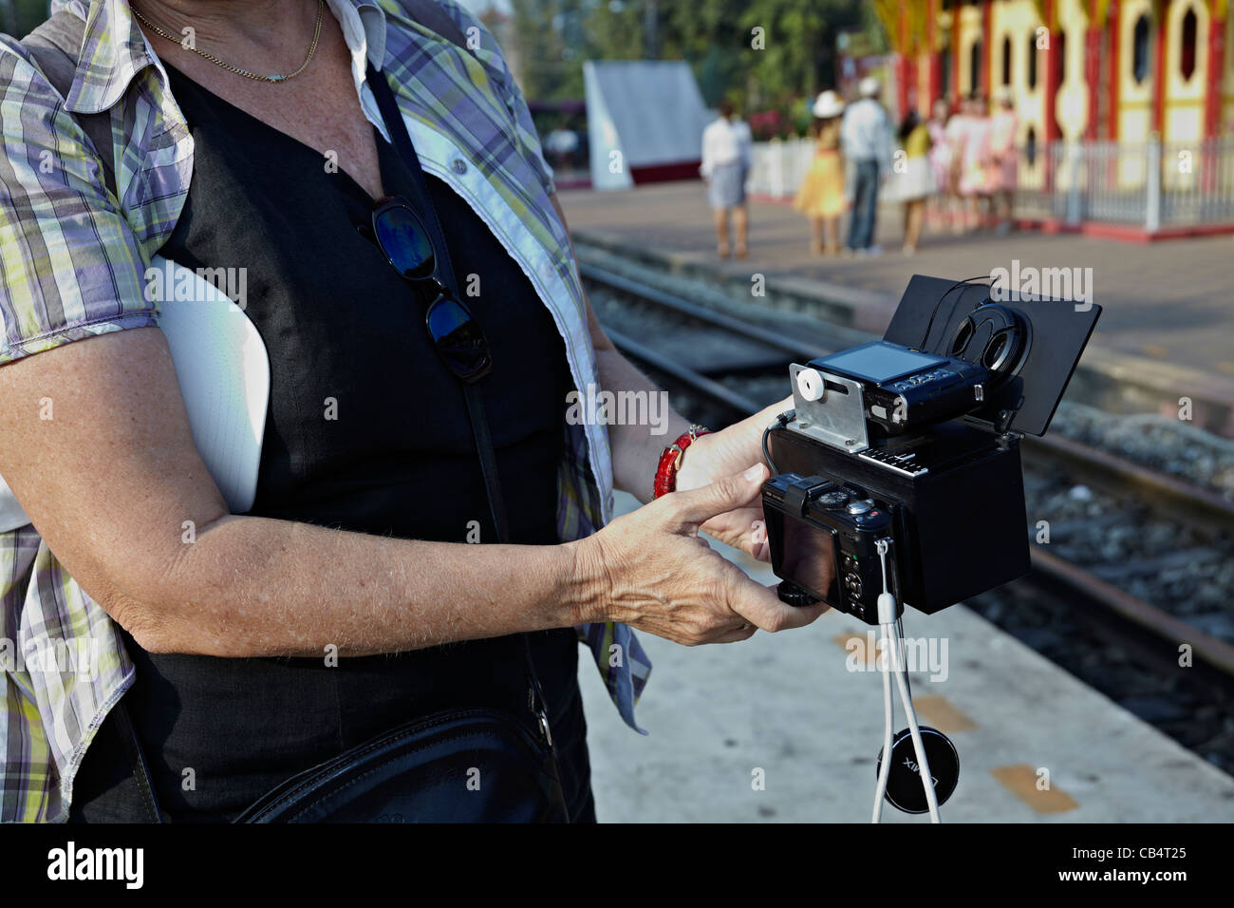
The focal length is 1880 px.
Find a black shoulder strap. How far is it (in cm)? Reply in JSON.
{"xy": [467, 387], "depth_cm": 98.9}
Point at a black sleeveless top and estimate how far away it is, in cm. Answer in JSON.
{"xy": [354, 450], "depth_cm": 95.5}
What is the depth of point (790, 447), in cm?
97.6
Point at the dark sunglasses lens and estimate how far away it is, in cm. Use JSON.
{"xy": [458, 339], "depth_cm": 98.3}
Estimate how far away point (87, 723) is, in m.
0.94
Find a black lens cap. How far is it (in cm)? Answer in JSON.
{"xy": [911, 775], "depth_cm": 94.9}
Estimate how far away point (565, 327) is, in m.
1.05
